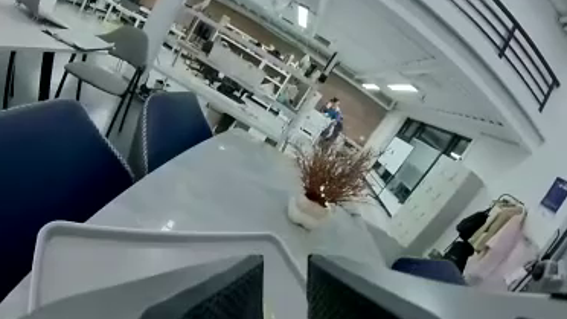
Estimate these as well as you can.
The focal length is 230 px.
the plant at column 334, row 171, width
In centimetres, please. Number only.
15.7
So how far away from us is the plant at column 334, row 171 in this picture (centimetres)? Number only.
51.7
